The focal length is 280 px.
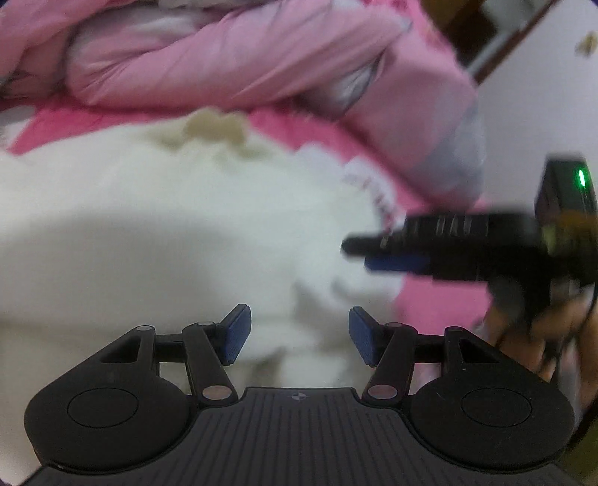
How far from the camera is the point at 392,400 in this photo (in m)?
0.062

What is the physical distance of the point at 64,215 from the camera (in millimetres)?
201

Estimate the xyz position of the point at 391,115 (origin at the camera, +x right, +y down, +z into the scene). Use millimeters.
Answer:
(165, -239, 449)

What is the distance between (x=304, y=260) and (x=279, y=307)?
64 millimetres

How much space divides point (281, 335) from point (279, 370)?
0.112 ft

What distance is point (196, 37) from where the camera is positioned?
0.279m

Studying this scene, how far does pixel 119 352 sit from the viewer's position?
0.264ft

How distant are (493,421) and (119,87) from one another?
44.4cm

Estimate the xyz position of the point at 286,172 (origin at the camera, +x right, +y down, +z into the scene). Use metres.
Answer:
(-0.018, -0.101, 0.371)

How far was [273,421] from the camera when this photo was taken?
2.20 inches

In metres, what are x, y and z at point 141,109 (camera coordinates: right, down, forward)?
(-0.224, -0.195, 0.315)

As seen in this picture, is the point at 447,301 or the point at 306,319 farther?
the point at 447,301

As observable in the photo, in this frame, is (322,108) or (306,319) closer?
(306,319)

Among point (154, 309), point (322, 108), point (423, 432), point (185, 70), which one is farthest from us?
point (322, 108)

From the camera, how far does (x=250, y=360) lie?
239 millimetres

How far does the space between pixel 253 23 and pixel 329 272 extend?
1.154 feet

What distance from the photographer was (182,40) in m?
0.273

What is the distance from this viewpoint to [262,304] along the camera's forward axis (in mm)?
259

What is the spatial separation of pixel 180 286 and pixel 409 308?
0.985 ft

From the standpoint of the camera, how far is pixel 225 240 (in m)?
0.276

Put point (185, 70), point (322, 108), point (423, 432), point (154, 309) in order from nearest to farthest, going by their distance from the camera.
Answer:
point (423, 432) < point (154, 309) < point (185, 70) < point (322, 108)

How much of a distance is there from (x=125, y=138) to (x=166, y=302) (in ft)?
0.682

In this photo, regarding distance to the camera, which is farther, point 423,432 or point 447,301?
point 447,301
